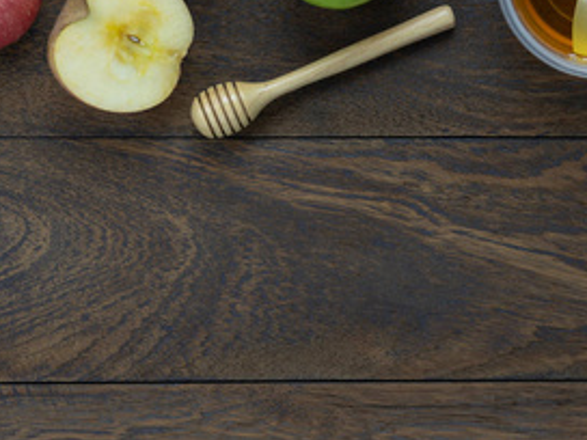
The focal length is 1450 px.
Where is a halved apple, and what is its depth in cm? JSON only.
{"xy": [121, 39], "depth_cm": 78.3}
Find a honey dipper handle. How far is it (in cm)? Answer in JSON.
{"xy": [365, 50], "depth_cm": 78.9}
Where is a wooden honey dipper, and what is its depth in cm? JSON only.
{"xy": [257, 95], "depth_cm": 78.8}
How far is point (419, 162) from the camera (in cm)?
80.5
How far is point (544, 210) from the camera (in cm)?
80.6
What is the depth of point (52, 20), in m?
0.801
